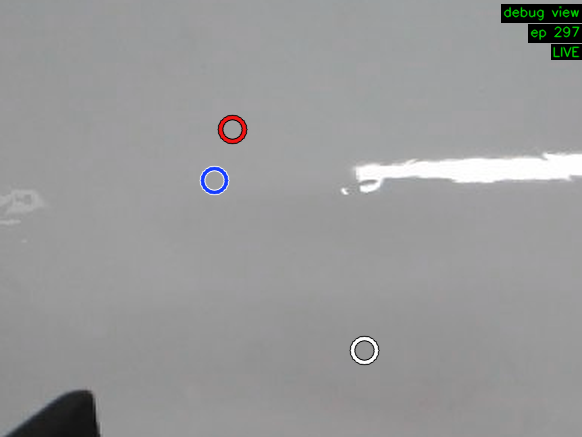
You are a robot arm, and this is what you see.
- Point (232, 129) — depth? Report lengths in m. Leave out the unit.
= 0.34
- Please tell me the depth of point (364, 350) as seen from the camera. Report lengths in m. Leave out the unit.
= 0.34
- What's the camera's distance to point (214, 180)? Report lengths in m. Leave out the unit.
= 0.35
